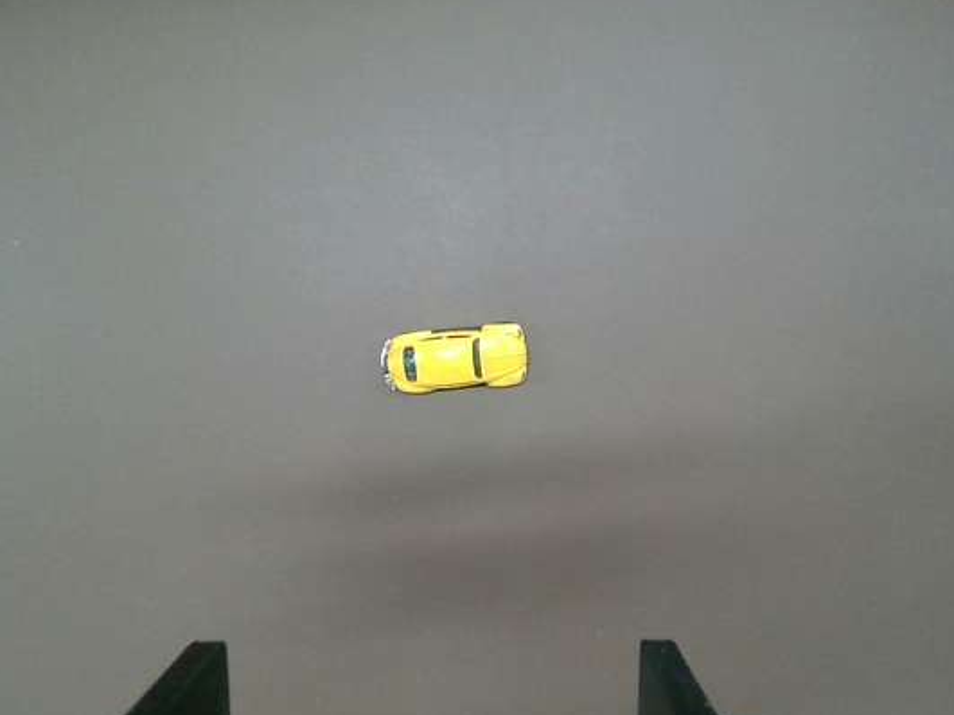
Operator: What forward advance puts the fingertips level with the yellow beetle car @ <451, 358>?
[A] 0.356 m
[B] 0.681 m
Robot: A
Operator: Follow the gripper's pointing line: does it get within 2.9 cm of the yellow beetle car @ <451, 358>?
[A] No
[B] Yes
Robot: A
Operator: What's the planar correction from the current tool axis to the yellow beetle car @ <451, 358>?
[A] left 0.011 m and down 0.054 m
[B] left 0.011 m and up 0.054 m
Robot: B
